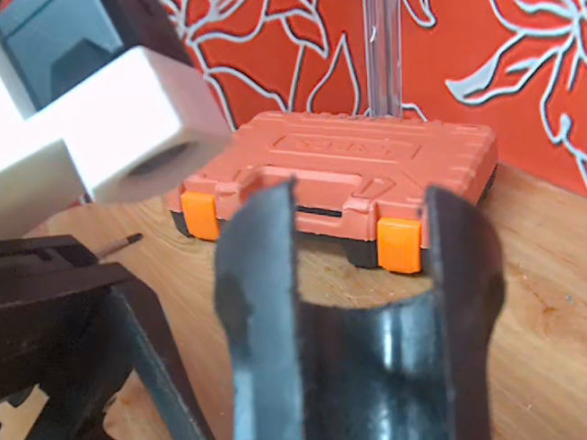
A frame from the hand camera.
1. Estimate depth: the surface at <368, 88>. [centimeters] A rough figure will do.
Somewhere near 86 centimeters.
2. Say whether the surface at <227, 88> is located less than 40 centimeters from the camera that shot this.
No
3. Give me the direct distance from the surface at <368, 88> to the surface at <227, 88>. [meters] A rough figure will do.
About 0.21 meters.
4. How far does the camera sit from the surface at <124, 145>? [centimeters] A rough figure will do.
Roughly 14 centimeters.
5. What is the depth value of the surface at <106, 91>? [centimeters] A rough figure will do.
That's 14 centimeters.
